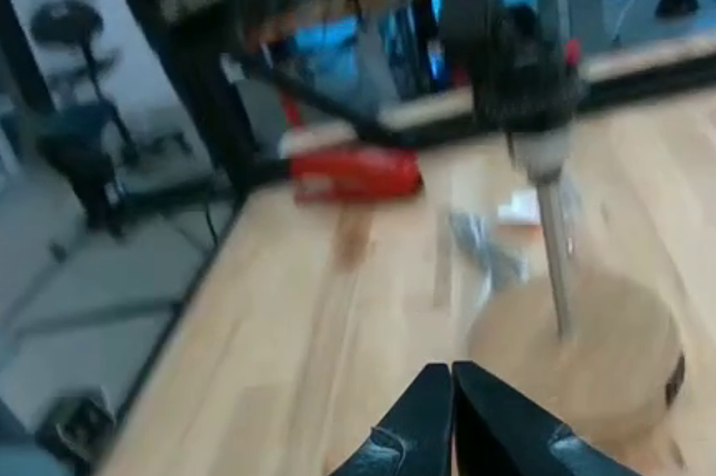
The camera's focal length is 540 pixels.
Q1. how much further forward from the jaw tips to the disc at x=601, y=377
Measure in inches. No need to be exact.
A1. 8

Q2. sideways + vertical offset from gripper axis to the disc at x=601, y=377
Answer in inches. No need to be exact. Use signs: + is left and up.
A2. -4, -4

